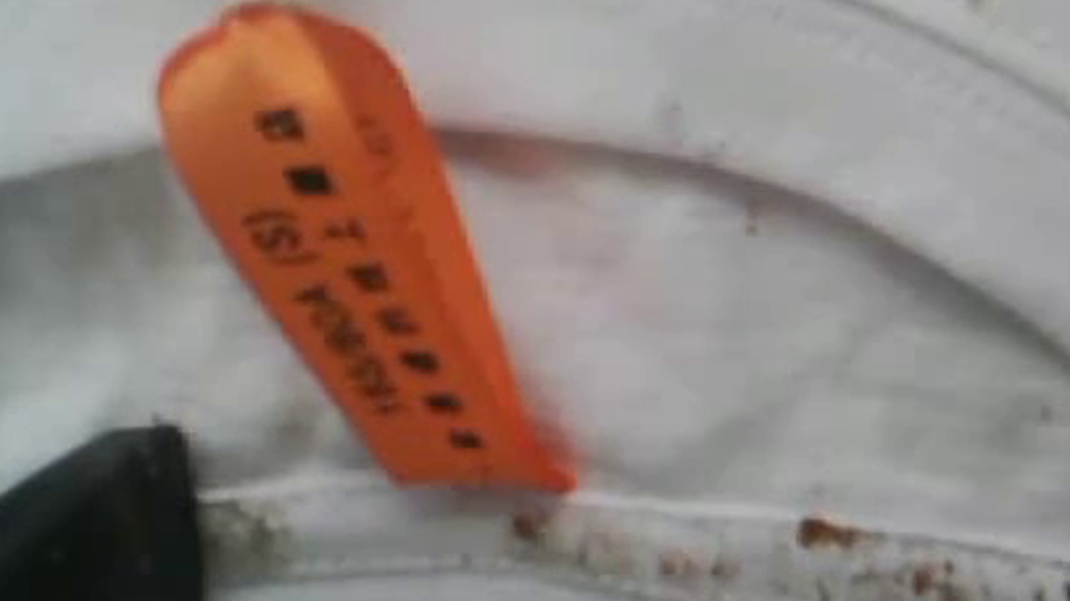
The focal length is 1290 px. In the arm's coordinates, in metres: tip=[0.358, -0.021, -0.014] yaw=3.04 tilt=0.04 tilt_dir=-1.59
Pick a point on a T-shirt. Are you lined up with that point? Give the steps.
T-shirt: at (971, 40)
Where the gripper would land: (716, 508)
Error right in the image ~ 0.022 m
Error up in the image ~ 0.044 m
Image right, in the arm's axes = (cos(yaw), sin(yaw)) = (cos(3.04), sin(3.04)) = (-0.995, 0.101)
Image up, in the arm's axes = (-sin(yaw), cos(yaw)) = (-0.101, -0.995)
Move = error right * image right + error up * image up = 0.022 * (-0.995, 0.101) + 0.044 * (-0.101, -0.995) = (-0.026, -0.042) m
New position = tip + move = (0.358, -0.021) + (-0.026, -0.042) = (0.332, -0.063) m
Length of the move = sqrt((-0.026)**2 + (-0.042)**2) = 0.049 m
Lined up (within 0.02 m)? 0.049 >= 0.02, so no
